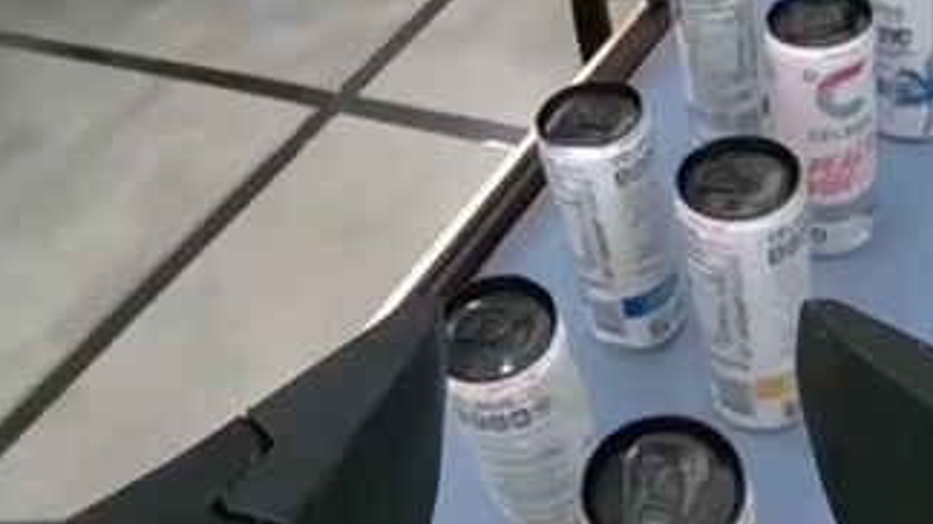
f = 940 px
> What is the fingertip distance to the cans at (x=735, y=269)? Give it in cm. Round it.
33 centimeters
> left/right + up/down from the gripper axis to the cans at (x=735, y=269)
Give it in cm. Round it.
8 centimeters to the right / 13 centimeters down
